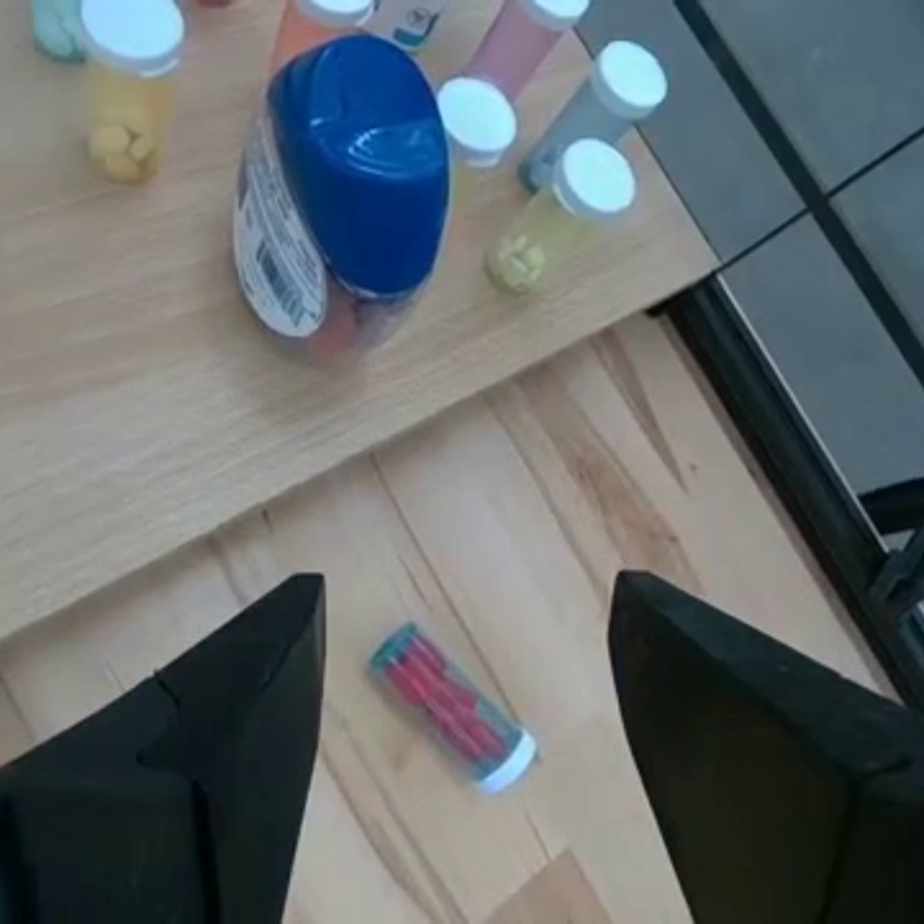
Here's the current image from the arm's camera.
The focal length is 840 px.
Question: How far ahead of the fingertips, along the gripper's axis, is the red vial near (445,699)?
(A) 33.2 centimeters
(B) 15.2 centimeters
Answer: B

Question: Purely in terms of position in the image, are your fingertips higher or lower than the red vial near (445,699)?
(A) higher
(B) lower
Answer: A

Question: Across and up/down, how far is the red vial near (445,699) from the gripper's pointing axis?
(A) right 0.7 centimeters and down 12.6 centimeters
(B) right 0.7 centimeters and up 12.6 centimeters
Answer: A

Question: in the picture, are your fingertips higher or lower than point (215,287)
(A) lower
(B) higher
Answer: A

